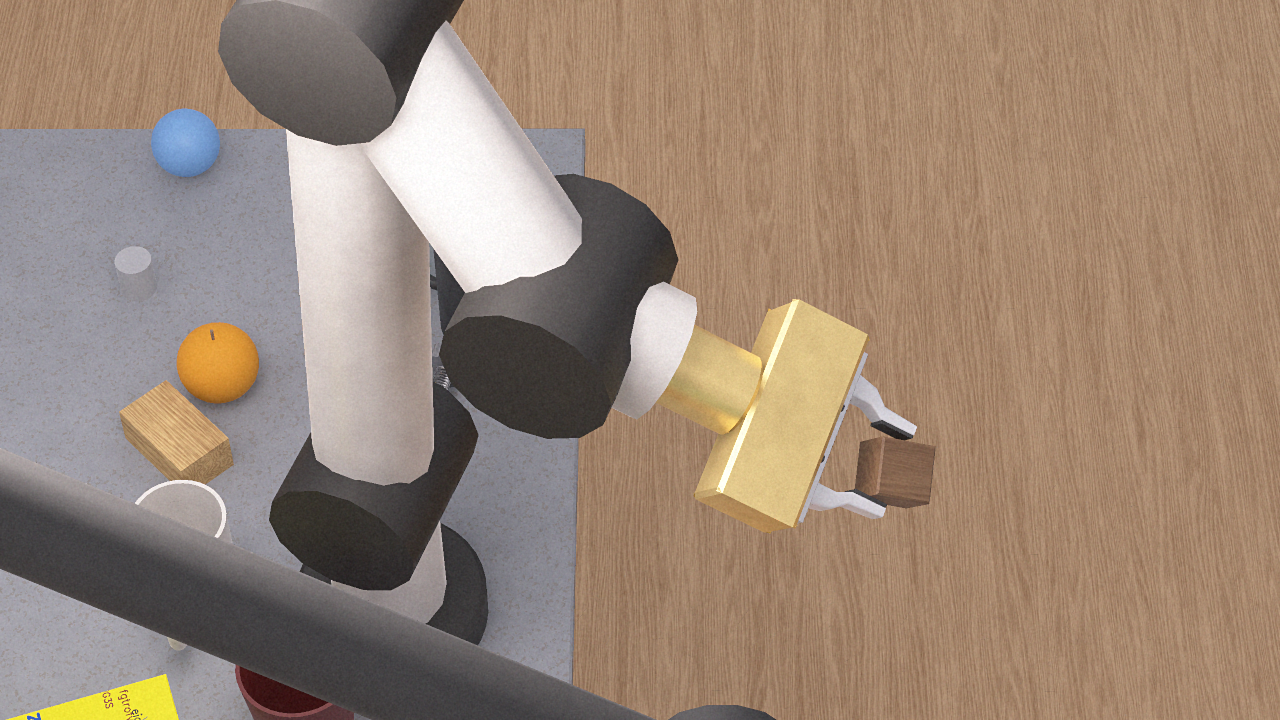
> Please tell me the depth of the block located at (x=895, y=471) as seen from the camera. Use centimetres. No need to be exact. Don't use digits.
One hundred sixty-nine centimetres.
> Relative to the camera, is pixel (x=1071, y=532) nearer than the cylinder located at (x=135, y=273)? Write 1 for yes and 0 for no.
0
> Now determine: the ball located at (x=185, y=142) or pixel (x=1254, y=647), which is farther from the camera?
Pixel (x=1254, y=647).
